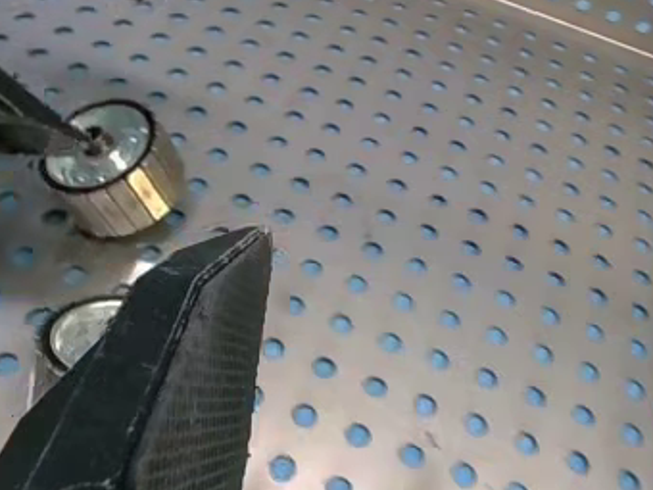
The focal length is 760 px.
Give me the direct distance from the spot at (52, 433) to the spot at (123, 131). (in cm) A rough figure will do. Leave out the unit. 16
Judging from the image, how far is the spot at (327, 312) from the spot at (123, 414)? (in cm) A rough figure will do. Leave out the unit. 16
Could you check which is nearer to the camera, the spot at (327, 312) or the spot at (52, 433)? spot at (52, 433)
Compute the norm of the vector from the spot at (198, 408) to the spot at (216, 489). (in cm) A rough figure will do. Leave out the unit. 1
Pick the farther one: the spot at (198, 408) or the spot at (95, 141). spot at (95, 141)
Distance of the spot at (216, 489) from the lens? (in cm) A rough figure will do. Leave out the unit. 8
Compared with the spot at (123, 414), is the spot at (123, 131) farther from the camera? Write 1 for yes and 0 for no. 1
